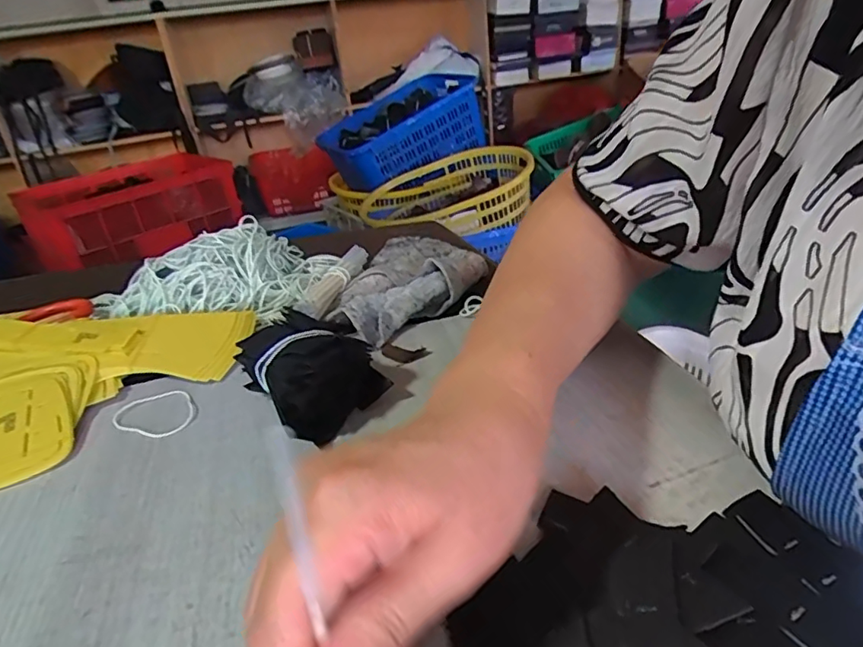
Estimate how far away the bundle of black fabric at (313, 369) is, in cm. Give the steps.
Endpoints: (245, 338), (335, 437)
Physical size: about 8.5 cm
Apparent size = sqrt((335 - 245)^2 + (437 - 338)^2) = 134 px
Focal length: about 560 px
Distance from the camera = focal length * physical size / apparent size = 560 * 8.5 / 134 = 35.5 cm
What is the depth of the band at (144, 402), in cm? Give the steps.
Endpoints: (114, 427), (197, 406)
Physical size: about 5.7 cm
Apparent size = sqrt((197 - 114)^2 + (427 - 406)^2) = 86 px
Distance from the camera = focal length * physical size / apparent size = 560 * 5.7 / 86 = 37.1 cm
